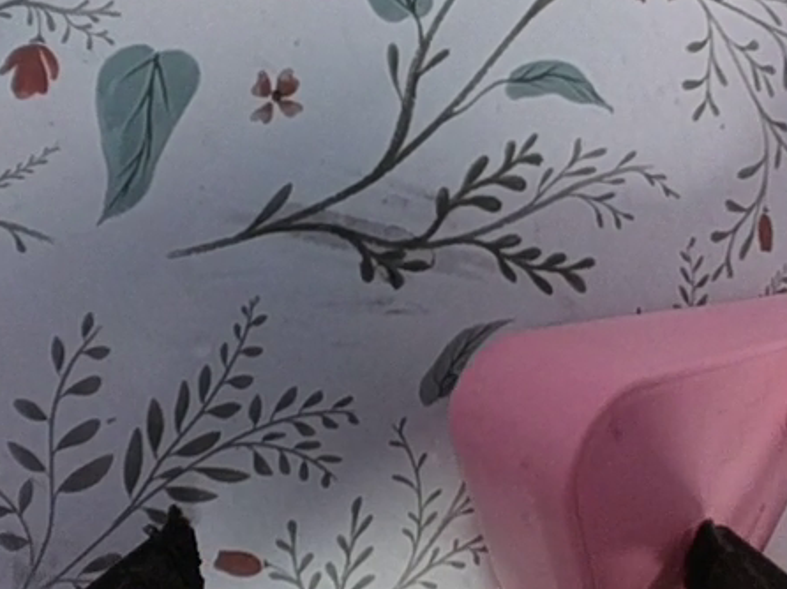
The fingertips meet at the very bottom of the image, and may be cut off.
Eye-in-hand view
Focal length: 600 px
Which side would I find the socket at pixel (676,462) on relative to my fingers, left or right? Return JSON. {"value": "right"}
